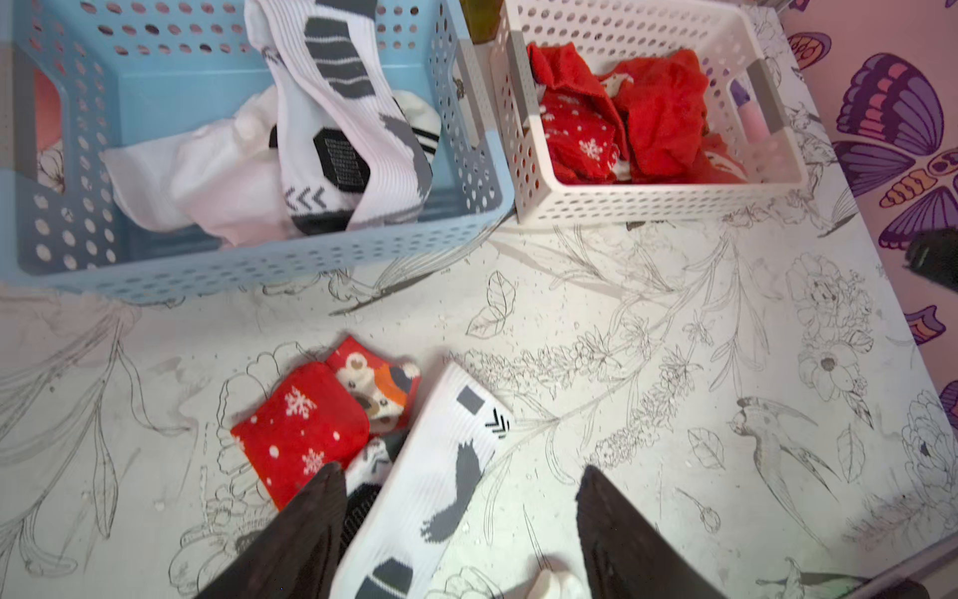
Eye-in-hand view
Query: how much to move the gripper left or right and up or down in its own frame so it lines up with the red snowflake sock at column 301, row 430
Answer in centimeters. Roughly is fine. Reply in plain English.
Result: To center the red snowflake sock at column 301, row 430 on the tool axis, the gripper moves 11 centimeters left and 10 centimeters down.
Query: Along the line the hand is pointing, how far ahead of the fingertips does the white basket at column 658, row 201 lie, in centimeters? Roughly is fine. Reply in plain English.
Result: The approach-axis offset between the TCP and the white basket at column 658, row 201 is 25 centimeters.
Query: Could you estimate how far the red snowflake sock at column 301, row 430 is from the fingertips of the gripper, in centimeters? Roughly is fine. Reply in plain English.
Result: Right now, the red snowflake sock at column 301, row 430 is 19 centimeters from the gripper tips.
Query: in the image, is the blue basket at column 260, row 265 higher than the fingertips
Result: Yes.
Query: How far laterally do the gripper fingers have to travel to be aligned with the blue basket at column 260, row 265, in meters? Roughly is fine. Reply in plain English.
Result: Taken left-right from the claw, the blue basket at column 260, row 265 is located 0.13 meters left.
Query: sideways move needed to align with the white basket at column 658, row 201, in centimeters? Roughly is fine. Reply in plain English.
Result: In the left-right direction, the white basket at column 658, row 201 is displaced from the claw by 18 centimeters right.
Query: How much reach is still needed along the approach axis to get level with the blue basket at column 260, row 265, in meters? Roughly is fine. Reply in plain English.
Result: Depth-wise, along the approach, the blue basket at column 260, row 265 lies in front of the fingers by 0.14 meters.
